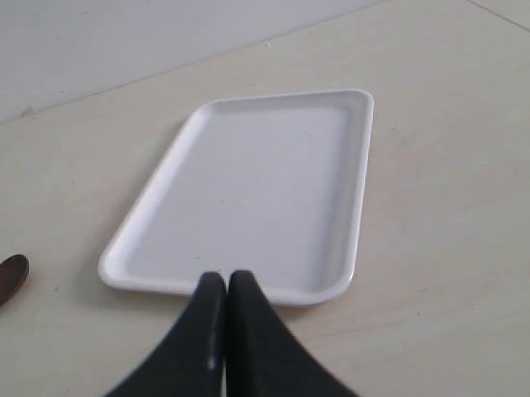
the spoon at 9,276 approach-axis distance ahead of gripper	24.0 centimeters.
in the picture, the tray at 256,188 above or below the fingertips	Above.
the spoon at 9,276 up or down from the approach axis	Down.
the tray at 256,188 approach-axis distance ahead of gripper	28.3 centimeters.
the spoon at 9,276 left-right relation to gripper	Left.
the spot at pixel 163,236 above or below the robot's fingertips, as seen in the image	Above.
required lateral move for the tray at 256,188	Right.
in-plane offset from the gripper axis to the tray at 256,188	Right: 2.7 centimeters; down: 8.1 centimeters.
